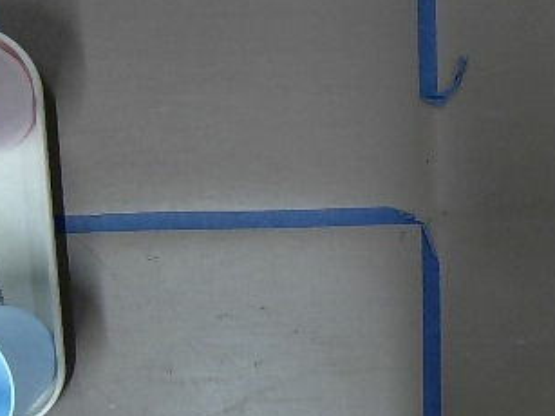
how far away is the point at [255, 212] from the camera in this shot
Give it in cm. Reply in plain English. 47.9 centimeters or so.
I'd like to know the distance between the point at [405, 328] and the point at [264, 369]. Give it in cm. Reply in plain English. Around 8.5 centimeters, point to point.
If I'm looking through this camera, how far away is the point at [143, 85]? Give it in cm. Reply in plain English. I'd estimate 48.4 centimeters.
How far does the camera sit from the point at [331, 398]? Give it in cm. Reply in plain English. The point at [331, 398] sits about 47.9 centimeters away.
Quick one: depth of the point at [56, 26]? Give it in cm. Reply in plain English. That's 48.9 centimeters.
